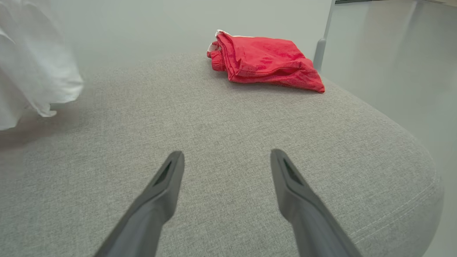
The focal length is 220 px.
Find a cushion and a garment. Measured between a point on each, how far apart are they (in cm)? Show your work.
Cushion: pixel (41, 185), depth ≈ 20.0 cm
Garment: pixel (259, 59), depth ≈ 31.5 cm
Difference in the image plane ≈ 27.9 cm
Depth difference = 31.5 - 20.0 = 11.5 cm
Distance = sqrt(difference in the image plane^2 + depth difference^2) = sqrt(27.9^2 + 11.5^2) = 30.2 cm
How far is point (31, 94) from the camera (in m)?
0.216
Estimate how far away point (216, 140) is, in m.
0.243
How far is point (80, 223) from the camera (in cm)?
17.8
